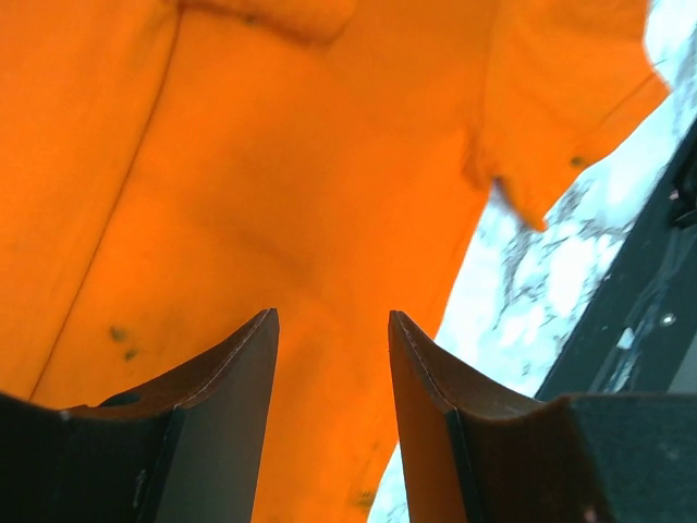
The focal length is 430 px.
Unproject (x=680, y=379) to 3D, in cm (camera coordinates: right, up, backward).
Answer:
(27.2, -9.3, -34.9)

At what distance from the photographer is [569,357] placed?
293 millimetres

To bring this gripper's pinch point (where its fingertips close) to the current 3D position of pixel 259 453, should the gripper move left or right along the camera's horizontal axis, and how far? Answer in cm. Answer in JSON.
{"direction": "left", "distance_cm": 1.9}

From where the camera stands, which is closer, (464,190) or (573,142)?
(464,190)

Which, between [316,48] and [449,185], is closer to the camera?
[316,48]

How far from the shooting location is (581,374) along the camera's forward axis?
0.986 feet

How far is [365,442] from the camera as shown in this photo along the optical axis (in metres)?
0.23

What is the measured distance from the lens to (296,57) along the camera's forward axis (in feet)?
0.63

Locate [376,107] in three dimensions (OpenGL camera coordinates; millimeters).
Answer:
(12, 79, -211)

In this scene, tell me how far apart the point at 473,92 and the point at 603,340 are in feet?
0.67

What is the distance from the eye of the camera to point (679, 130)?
1.059 ft

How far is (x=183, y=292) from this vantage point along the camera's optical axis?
18.2cm

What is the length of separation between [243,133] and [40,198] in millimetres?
81

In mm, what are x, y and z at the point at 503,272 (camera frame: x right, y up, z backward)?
(93, -4, -261)

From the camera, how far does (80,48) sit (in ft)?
0.52

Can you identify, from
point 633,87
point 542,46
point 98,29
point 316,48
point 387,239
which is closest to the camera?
point 98,29

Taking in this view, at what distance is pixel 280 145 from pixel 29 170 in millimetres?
96

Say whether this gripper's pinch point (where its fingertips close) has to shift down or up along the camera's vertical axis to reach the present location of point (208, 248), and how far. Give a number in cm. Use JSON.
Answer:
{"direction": "up", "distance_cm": 2.6}

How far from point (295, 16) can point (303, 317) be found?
0.14m

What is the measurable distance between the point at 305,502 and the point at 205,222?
148 mm

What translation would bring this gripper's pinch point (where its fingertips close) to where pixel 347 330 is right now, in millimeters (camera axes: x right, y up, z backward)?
(5, -14, -68)

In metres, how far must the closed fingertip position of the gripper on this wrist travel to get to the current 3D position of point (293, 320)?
0.06

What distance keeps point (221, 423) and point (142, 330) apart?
4.43 inches

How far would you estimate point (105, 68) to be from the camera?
161 millimetres

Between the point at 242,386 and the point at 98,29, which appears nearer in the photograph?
the point at 242,386

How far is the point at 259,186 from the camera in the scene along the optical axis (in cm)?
19.1

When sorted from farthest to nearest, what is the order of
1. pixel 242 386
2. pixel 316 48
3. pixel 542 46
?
pixel 542 46 → pixel 316 48 → pixel 242 386
